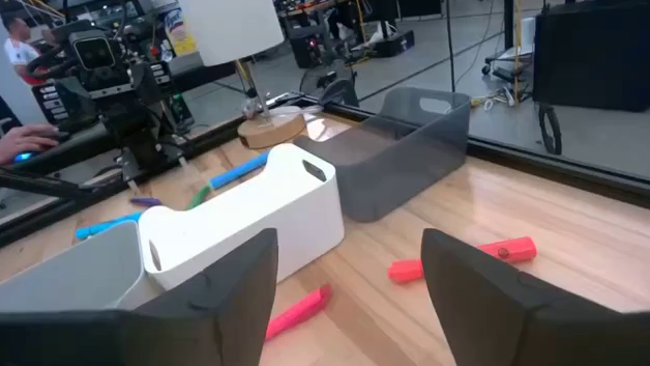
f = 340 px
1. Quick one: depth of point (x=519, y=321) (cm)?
6.4
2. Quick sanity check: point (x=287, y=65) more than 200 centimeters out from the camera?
Yes
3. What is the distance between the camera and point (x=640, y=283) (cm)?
24.1
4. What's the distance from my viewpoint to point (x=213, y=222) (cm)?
41.9
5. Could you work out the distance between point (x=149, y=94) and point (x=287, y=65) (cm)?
436.3
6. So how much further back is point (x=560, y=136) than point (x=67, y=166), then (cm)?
84.0
